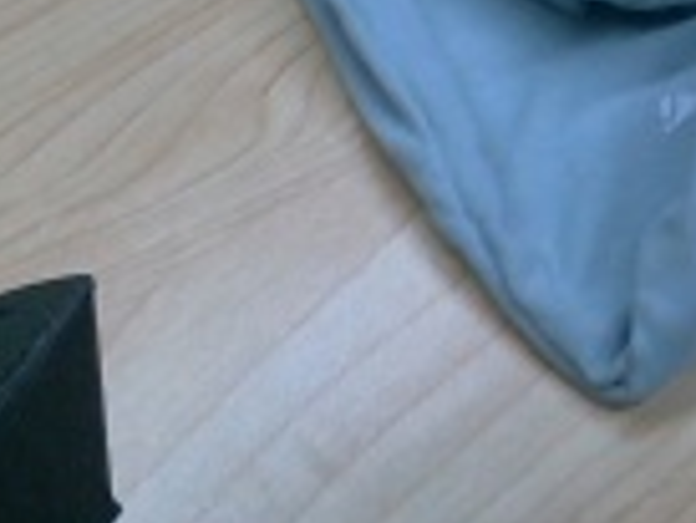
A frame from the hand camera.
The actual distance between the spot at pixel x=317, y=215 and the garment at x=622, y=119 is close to 5.6 centimetres.
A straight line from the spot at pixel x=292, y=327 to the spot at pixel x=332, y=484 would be 2.8 centimetres long.
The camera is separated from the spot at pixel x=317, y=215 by 18.6 centimetres.
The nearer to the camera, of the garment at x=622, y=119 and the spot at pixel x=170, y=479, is the spot at pixel x=170, y=479.
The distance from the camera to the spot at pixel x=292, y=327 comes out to 17.2 centimetres.
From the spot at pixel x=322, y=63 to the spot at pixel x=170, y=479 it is 8.7 centimetres.
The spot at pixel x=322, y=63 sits 20.8 centimetres from the camera.
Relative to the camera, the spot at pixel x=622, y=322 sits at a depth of 16.7 centimetres.
